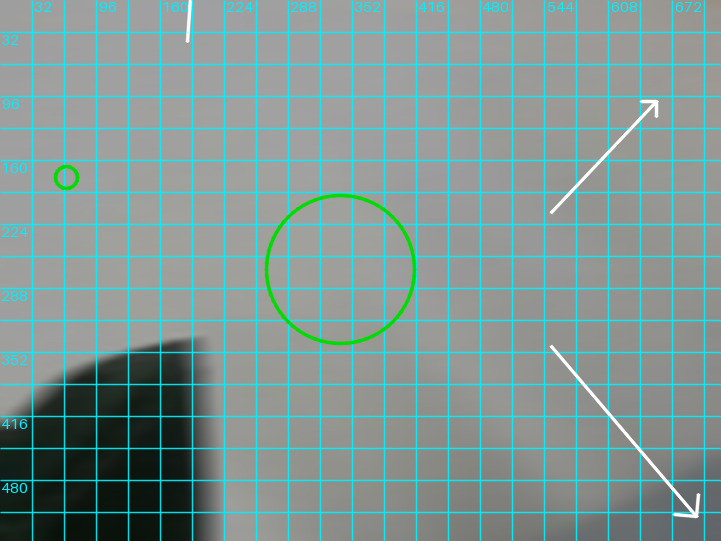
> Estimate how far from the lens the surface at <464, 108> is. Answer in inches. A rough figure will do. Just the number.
10
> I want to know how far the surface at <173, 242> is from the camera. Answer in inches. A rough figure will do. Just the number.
9
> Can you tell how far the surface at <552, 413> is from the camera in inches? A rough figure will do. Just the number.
8
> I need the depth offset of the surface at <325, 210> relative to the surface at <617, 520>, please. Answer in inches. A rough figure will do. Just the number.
3
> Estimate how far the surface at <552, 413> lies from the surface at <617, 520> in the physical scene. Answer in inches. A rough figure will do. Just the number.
2
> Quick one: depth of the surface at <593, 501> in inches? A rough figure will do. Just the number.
7
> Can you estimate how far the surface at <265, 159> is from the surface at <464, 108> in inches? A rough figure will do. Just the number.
2
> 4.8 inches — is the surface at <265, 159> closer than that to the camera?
No
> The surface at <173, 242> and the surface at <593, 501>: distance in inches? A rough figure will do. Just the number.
4
